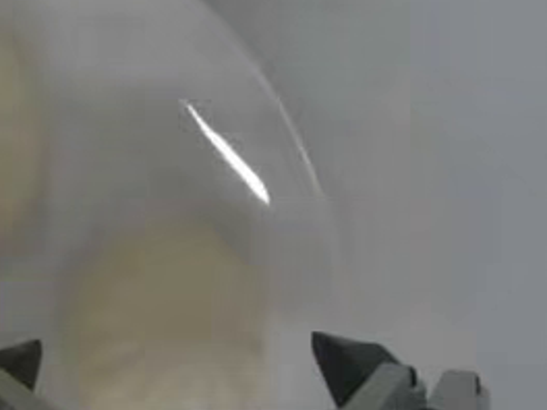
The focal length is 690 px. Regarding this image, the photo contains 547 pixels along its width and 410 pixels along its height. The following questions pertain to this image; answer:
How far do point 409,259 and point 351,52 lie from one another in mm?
99

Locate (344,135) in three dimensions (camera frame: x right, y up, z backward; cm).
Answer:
(3.0, 3.1, -31.7)

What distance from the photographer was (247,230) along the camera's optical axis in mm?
269

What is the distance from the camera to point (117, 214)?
25.0cm

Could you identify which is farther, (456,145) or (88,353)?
(456,145)

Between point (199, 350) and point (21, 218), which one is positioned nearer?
point (21, 218)

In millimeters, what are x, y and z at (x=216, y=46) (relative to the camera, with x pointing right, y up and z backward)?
(-22, 59, -253)

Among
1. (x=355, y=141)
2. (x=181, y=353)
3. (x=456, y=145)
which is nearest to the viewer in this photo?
(x=181, y=353)

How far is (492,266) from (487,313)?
2.3cm

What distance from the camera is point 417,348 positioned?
33.3 cm

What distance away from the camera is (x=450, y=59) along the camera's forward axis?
0.354 metres

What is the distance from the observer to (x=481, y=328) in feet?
1.164

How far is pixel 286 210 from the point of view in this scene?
0.273 metres

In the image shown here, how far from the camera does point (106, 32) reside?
0.239 meters

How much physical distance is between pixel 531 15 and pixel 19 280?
0.299 metres

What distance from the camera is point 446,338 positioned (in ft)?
1.123

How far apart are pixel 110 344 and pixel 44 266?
0.127ft

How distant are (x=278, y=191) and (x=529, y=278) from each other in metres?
0.168

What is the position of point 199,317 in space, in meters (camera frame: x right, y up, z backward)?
(-0.029, -0.043, -0.263)

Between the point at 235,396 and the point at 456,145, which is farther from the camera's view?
the point at 456,145

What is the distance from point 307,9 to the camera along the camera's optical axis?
1.019 feet

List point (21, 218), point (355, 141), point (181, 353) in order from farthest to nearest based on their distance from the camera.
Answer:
point (355, 141), point (181, 353), point (21, 218)

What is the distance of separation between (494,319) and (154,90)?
0.691ft
